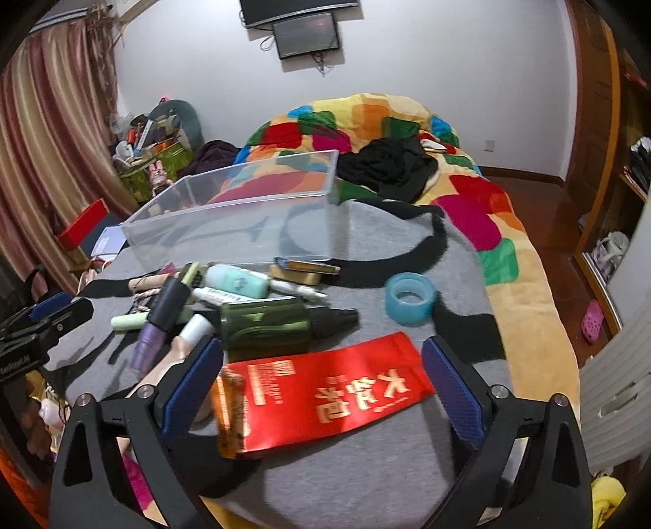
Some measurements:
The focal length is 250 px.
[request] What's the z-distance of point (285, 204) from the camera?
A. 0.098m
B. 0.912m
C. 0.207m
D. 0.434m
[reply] C
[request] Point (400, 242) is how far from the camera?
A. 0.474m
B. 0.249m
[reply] B
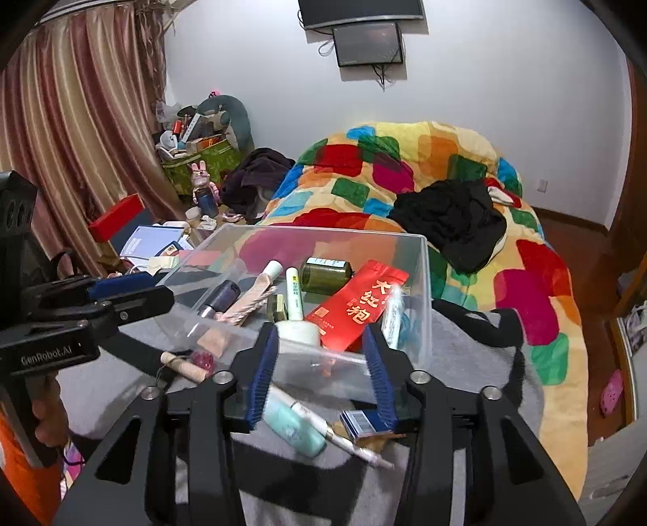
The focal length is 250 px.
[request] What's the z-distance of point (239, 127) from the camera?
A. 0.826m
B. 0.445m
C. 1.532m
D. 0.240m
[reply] C
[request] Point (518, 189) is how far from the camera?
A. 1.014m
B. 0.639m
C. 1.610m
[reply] B
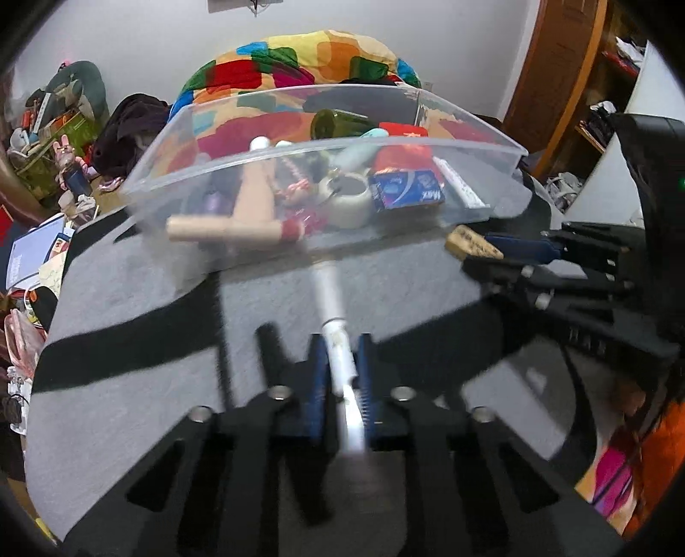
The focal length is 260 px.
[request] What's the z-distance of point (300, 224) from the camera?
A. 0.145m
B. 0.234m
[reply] A
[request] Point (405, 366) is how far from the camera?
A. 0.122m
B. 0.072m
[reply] A
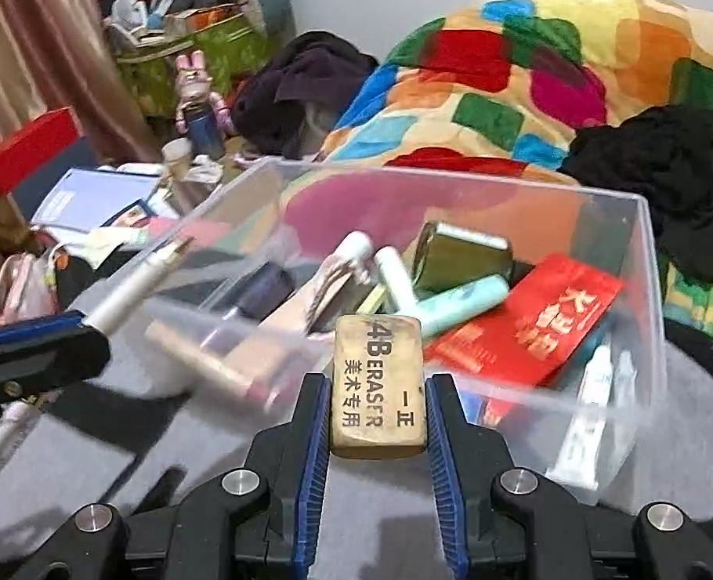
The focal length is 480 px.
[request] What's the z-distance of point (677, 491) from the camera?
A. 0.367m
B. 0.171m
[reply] B
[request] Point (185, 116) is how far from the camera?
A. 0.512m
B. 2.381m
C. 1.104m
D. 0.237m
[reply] C
